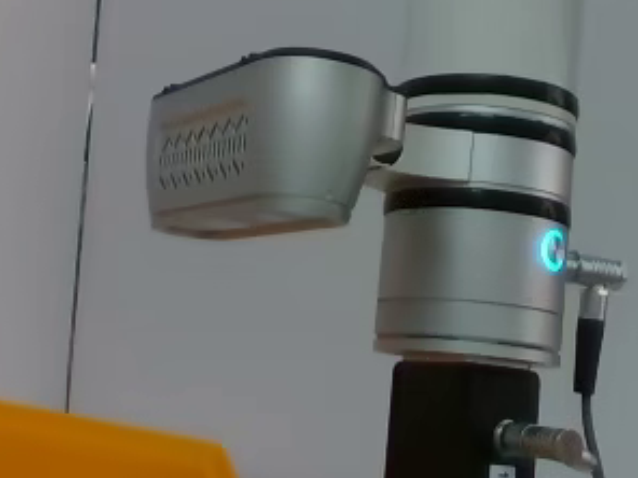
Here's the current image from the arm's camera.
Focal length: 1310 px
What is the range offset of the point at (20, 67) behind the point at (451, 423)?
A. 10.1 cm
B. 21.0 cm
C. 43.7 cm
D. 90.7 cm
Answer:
C
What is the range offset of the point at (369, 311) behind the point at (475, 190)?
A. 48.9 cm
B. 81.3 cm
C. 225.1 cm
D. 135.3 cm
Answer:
A
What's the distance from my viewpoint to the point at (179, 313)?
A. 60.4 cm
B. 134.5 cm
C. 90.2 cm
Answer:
C
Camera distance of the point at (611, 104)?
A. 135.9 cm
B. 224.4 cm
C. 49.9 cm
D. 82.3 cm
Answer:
D
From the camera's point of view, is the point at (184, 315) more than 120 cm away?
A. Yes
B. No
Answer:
B
